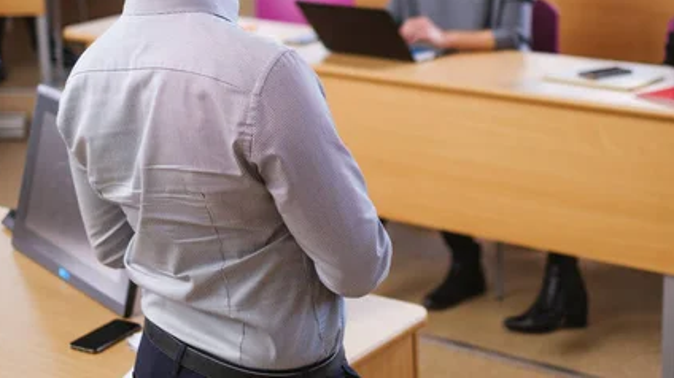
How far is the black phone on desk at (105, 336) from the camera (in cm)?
203.9
